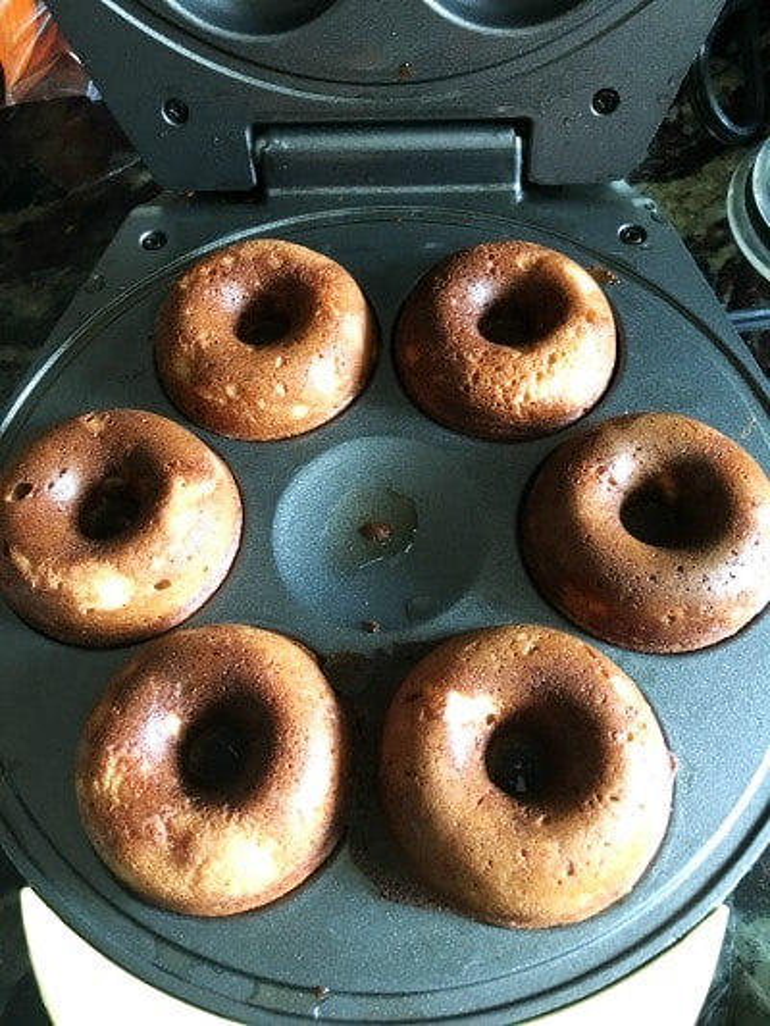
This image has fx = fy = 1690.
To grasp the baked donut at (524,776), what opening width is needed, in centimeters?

6.9 centimeters.

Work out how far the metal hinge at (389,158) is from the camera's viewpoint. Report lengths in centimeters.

50.6 centimeters.

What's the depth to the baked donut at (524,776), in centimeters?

43.2 centimeters.

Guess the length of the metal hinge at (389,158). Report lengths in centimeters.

8.0 centimeters.

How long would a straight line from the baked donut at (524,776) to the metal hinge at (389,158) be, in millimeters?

192 millimeters.

